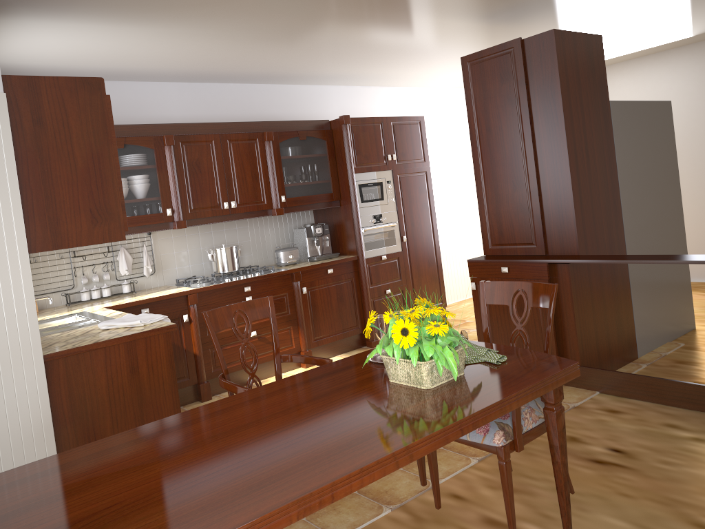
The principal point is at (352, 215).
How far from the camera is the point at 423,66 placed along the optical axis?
5636 mm

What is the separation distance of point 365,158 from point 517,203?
5.89 feet

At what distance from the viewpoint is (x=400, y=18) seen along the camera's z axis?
397 centimetres

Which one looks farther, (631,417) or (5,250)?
(631,417)

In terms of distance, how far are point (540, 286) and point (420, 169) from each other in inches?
149

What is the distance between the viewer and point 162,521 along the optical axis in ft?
3.82

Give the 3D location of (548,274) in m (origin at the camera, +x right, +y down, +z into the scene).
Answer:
(1.20, 0.36, 3.73)

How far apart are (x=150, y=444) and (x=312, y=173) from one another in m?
3.81

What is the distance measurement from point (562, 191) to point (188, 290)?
2.62 meters

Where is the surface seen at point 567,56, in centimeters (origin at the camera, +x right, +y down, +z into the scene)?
(134, -99, 378)

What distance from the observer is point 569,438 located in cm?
305

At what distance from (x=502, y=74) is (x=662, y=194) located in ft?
5.17

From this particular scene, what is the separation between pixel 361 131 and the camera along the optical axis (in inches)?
215

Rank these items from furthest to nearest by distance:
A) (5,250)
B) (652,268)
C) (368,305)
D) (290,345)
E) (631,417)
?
(368,305), (290,345), (652,268), (631,417), (5,250)

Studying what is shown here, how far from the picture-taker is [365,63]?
5.19m

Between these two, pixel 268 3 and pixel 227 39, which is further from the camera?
pixel 227 39

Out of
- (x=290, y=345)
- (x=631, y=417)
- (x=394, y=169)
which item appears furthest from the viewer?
(x=394, y=169)

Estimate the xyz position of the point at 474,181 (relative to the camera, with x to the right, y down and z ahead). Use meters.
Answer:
(1.45, -0.41, 7.25)

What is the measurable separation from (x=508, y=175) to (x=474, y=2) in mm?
1130

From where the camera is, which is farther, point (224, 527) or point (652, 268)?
point (652, 268)

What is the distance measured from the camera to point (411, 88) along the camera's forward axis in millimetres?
6692

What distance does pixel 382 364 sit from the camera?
2041mm

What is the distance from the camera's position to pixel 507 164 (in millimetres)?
4060
